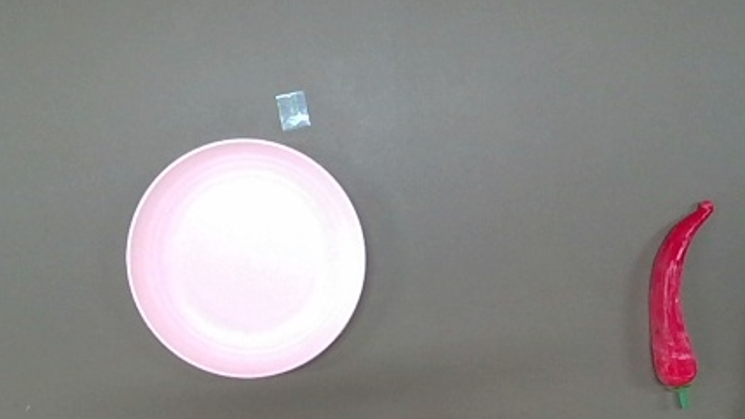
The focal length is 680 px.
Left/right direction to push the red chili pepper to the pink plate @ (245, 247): left.
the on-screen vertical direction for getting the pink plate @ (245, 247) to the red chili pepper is down
